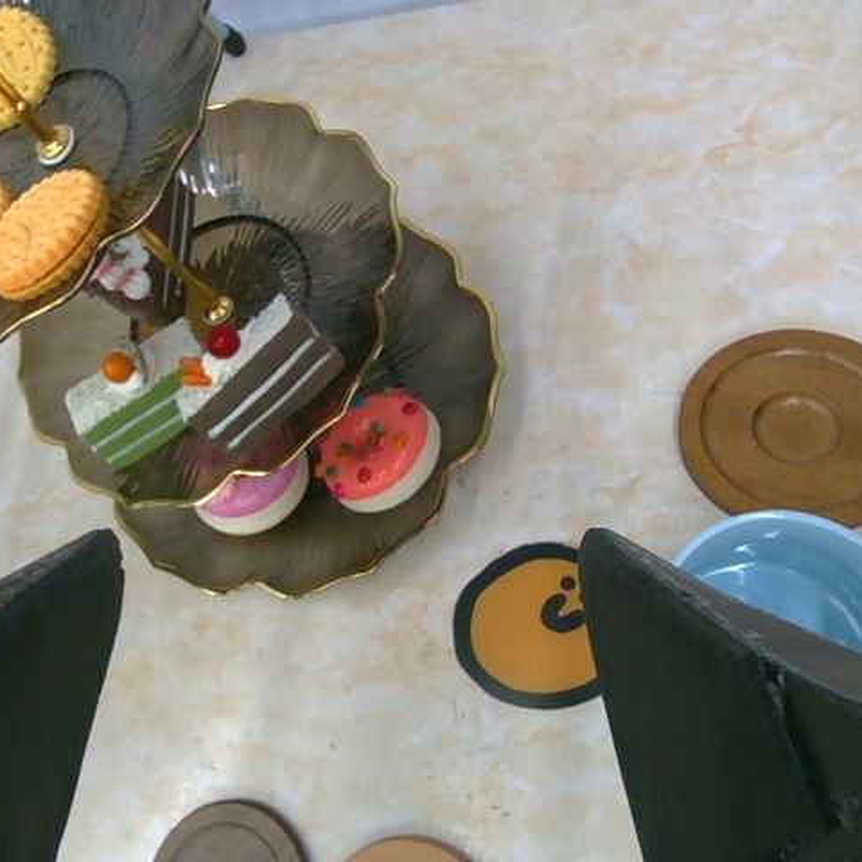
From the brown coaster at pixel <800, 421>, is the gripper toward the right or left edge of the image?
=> Left
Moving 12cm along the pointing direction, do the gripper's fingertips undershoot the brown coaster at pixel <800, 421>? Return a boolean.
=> True
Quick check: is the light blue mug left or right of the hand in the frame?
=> Right
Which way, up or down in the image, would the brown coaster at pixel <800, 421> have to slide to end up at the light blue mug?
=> Down
